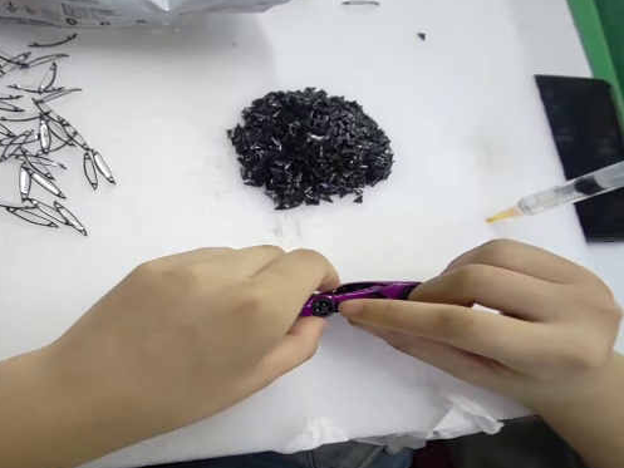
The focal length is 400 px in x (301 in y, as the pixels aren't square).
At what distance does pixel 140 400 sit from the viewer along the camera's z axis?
9.9 cm

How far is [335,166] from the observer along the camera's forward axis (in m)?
0.233

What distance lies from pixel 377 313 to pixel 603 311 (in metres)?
0.070

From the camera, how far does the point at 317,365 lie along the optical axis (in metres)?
0.195

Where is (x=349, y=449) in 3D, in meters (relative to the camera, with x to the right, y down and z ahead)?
(0.033, 0.232, 0.313)

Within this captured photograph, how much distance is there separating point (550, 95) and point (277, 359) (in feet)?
1.047

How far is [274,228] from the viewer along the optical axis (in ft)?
0.721

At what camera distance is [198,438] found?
156 mm

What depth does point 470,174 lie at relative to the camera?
28.9cm

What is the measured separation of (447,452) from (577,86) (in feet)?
2.406

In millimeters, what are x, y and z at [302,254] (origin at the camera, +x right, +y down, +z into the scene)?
(-4, 10, 148)

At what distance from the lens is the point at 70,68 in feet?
0.648

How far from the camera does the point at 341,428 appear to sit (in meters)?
0.186

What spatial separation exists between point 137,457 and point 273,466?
0.767 ft

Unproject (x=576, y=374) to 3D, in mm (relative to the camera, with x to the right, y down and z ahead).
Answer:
(85, 65, 159)

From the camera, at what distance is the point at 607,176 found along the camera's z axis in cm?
24.2

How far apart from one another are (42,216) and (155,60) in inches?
5.18

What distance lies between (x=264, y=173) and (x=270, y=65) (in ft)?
0.302
